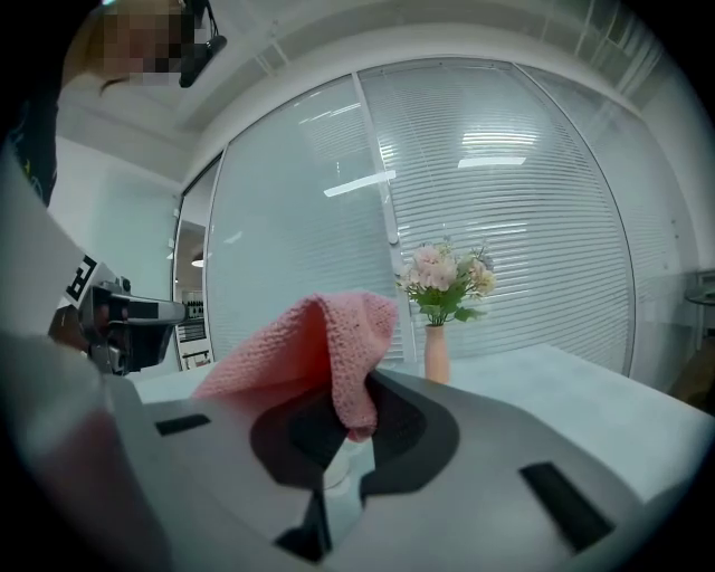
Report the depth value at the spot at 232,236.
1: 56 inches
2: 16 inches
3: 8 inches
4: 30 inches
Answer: 4
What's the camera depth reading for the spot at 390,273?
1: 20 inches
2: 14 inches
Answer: 1
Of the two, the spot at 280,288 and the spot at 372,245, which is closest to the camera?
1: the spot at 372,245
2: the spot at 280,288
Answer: 1
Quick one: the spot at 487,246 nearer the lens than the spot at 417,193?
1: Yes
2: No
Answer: 1
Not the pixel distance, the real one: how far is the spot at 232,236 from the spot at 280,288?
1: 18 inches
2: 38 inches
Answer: 1
